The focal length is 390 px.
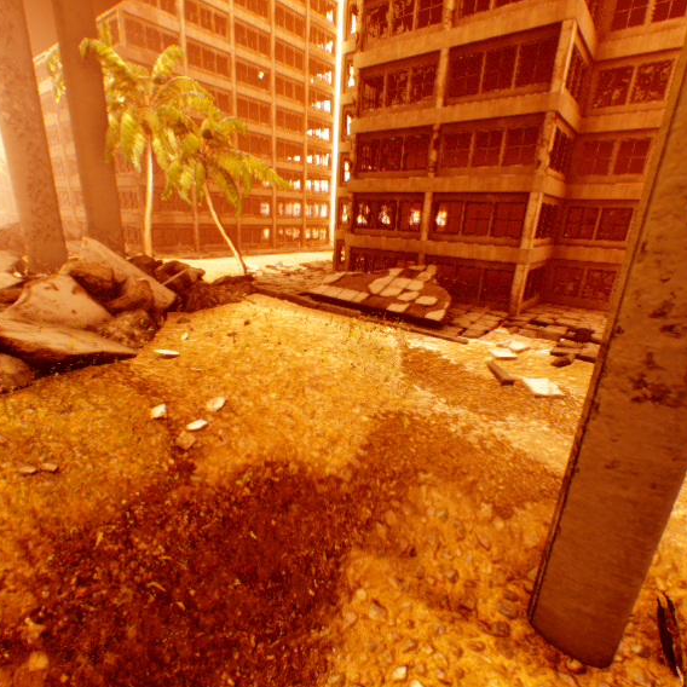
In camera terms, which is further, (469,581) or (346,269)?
(346,269)

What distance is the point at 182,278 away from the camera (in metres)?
14.3

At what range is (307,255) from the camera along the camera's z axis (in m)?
38.8

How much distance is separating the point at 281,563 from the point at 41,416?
465 cm

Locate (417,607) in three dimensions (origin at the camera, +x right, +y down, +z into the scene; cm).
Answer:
(125, 447, 653)

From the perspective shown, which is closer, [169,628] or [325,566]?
[169,628]

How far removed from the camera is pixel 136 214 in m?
33.4

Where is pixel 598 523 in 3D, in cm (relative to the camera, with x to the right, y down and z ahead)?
(340, 241, 527)

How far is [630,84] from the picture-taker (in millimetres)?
18160

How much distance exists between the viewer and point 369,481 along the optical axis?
802 cm

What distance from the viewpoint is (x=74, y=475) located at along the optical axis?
5.91 m

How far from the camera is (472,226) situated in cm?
3331

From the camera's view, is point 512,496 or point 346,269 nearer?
point 512,496

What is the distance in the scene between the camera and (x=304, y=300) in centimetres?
1938

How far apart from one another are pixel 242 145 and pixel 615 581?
52.7 meters

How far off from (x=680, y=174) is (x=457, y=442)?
6599 mm

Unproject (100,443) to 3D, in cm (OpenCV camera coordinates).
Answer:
(-419, 173, 653)

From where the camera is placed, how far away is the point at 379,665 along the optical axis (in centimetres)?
567

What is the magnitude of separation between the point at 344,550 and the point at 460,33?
67.9ft

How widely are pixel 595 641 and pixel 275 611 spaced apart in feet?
15.7

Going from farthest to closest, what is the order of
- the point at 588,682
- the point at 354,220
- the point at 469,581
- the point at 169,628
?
the point at 354,220
the point at 469,581
the point at 588,682
the point at 169,628

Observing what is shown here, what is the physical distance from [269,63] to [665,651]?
158ft

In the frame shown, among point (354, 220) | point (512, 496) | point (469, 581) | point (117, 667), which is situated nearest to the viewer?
point (117, 667)
